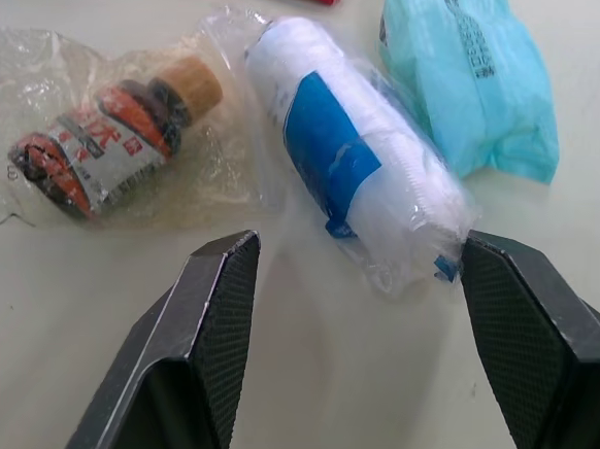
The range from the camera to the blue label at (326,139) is 110 millimetres.
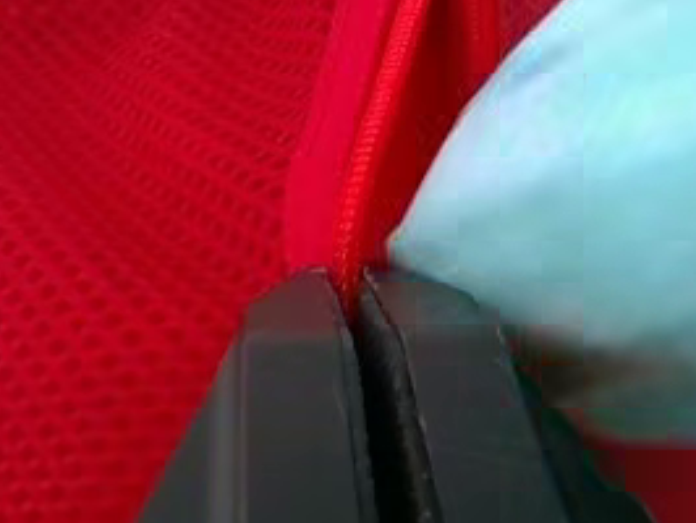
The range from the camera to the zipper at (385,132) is 105 millimetres.
